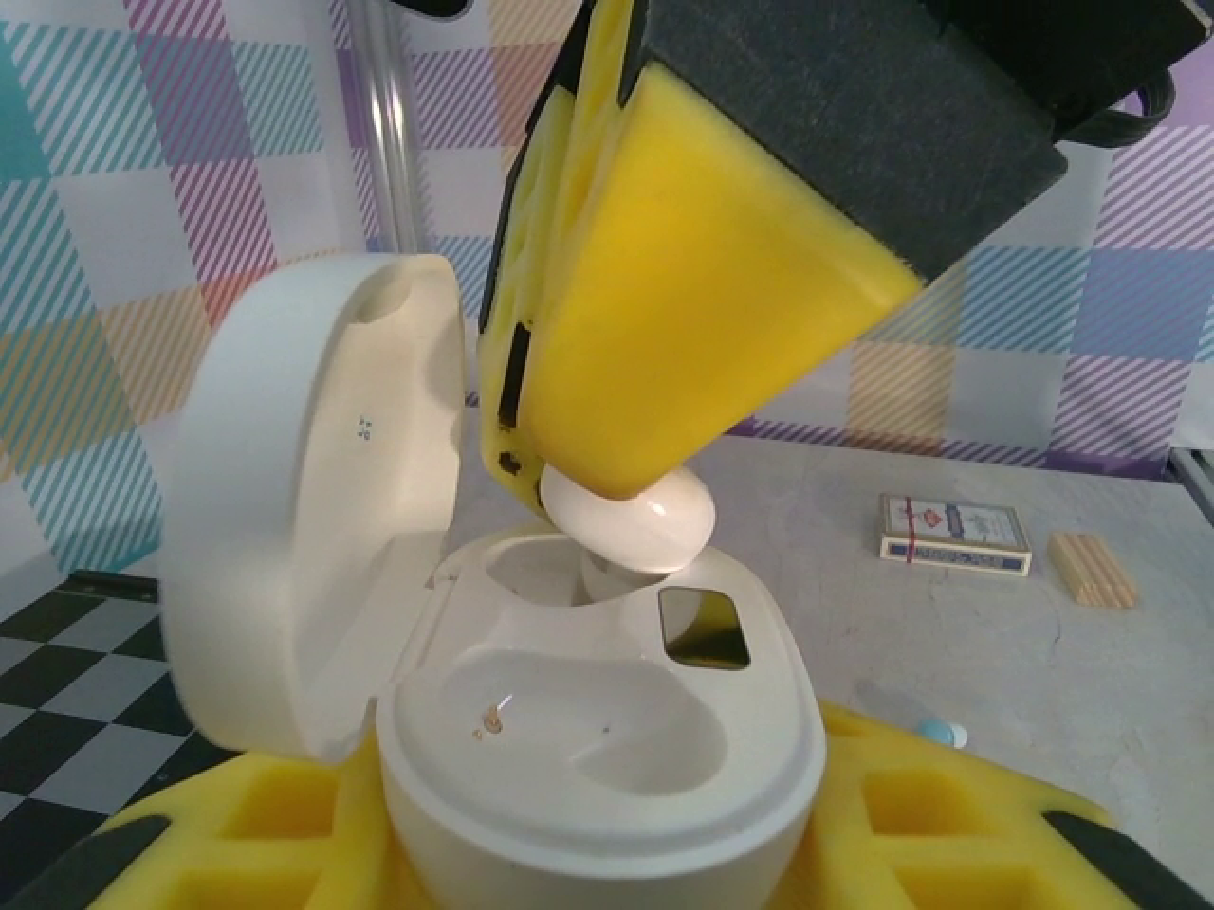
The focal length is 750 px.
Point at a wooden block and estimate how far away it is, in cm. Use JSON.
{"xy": [1095, 571], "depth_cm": 44.4}
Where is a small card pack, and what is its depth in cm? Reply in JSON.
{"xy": [953, 533], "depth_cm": 47.9}
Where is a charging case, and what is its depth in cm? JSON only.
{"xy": [598, 742], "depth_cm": 6.2}
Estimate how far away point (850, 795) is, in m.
0.06
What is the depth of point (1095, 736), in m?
0.35
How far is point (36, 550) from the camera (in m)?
0.50
